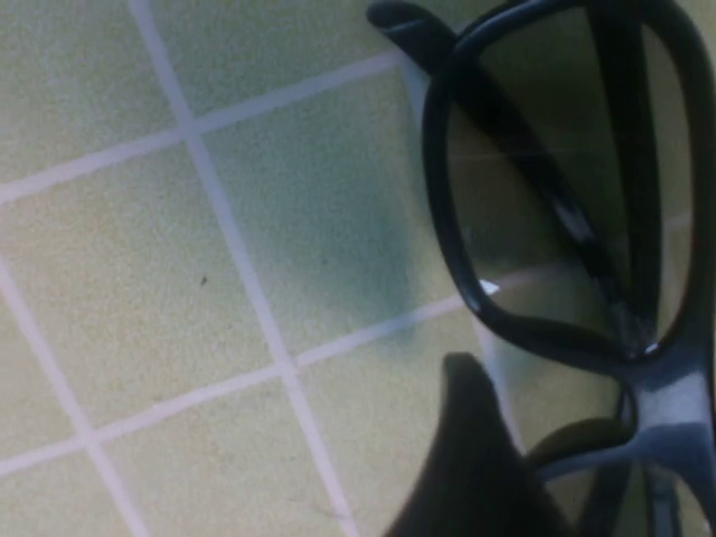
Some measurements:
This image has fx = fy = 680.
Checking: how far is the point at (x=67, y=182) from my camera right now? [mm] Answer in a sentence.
Seen from the camera, the point at (x=67, y=182) lies at a depth of 122mm.
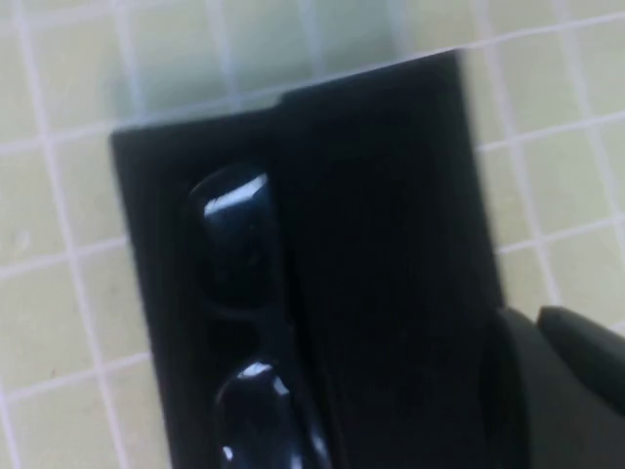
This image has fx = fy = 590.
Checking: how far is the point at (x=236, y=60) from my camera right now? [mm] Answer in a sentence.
Seen from the camera, the point at (x=236, y=60) lies at a depth of 284mm.
